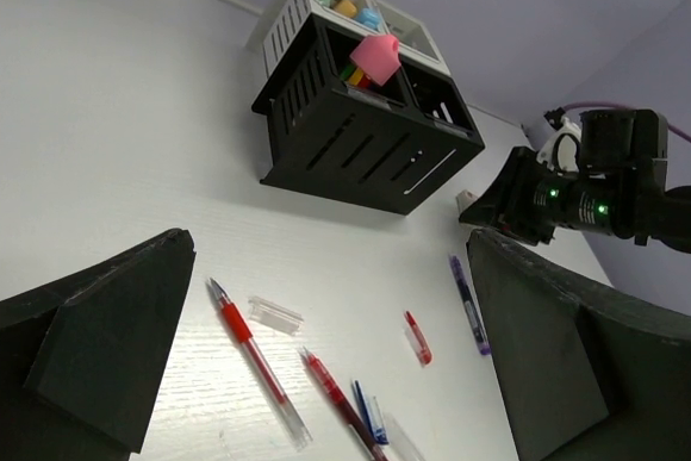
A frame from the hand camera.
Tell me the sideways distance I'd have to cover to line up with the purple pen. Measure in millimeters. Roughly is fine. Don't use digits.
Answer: right by one hundred thirty-four millimetres
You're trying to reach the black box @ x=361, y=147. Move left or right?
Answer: right
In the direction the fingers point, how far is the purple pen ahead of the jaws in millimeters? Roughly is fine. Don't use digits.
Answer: one hundred sixty-one millimetres
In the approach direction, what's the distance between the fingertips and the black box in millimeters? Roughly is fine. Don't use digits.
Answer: two hundred seventeen millimetres
